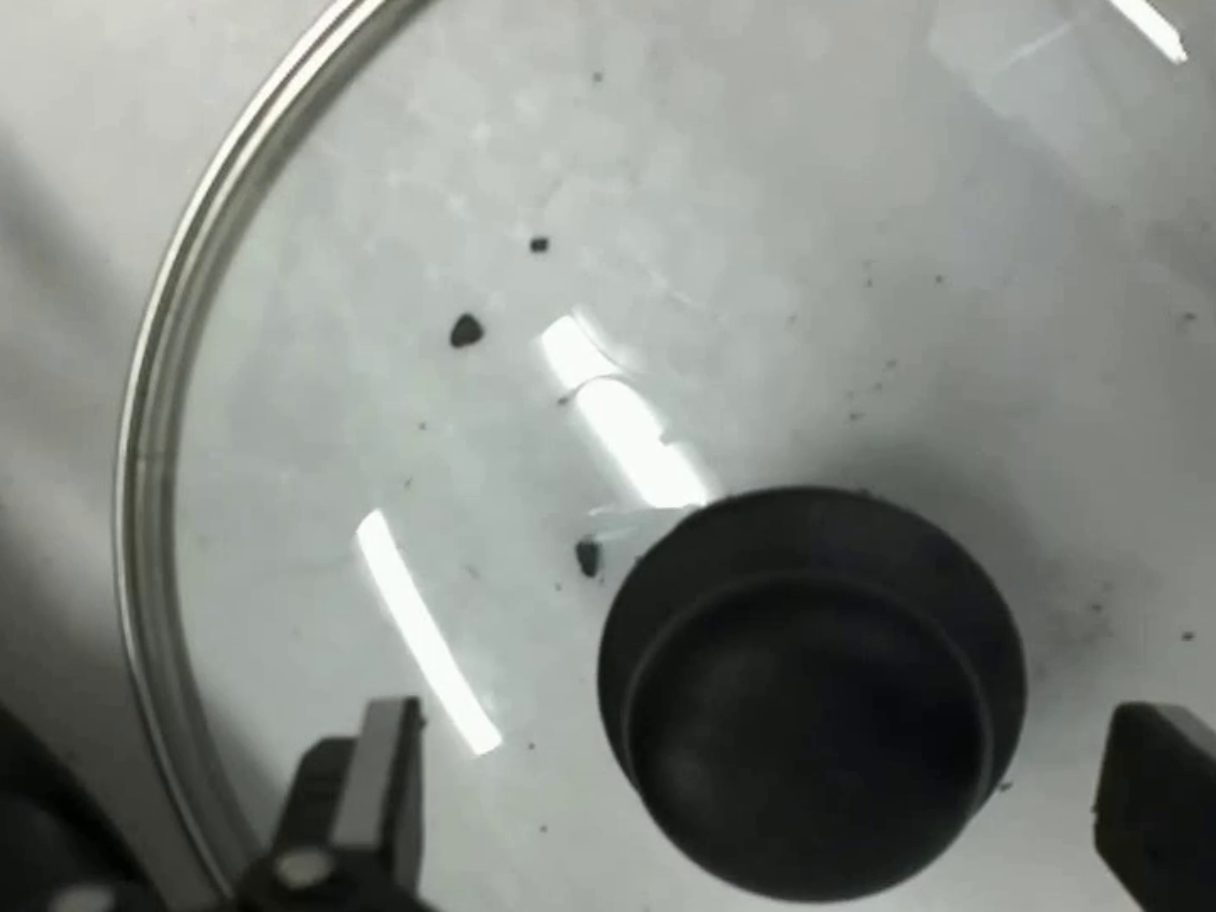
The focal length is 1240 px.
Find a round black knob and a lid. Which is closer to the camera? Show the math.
Round black knob: at (810, 665), depth ≈ 15.4 cm
Lid: at (1103, 273), depth ≈ 18.4 cm
Depths: 15.4 < 18.4
Closer to the camera: round black knob
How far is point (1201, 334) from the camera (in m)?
0.18
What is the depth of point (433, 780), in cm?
23.7
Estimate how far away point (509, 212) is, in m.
0.20
